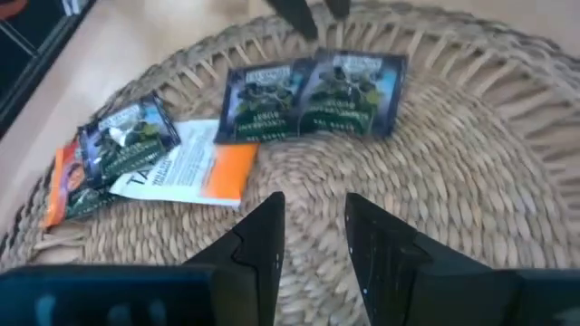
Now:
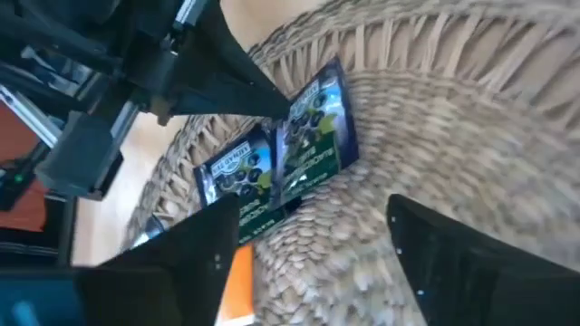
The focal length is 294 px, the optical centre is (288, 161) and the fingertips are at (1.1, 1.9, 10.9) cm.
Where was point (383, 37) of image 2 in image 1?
[435, 48]
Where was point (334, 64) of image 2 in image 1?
[399, 61]
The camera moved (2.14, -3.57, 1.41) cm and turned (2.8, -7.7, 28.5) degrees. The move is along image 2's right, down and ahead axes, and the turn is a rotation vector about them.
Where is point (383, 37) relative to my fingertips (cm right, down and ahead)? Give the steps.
Match in image 1: (435, 48)
Lens distortion: small
Corrected for the turn = (435, 48) rotated by (-2.8, 7.7, -28.5) degrees = (408, -11)
Parallax in y = -11 - 37 = -48 px
Pixels from centre = -11 - 161 = -172 px
Depth = (focal length * move down - pixels from centre * move ahead) / parallax = (294 * (-3.57) - (-172) * 1.41) / (-48) = (-1049.58 - (-242.52)) / (-48) = -807.06 / (-48) = 16.8 cm
Right of the camera = (x - centre x) * depth / focal length = (383 - 288) * 16.8 / 294 = 5.4 cm
Down from the camera = (y - centre y) * depth / focal length = (37 - 161) * 16.8 / 294 = -7.1 cm
Offset = (right, down, depth) - fingertips = (5.4, -7.1, 16.8) - (1.1, 1.9, 10.9) = (4.3, -9.0, 5.9) cm
Would closing now pinch that exact spot? no
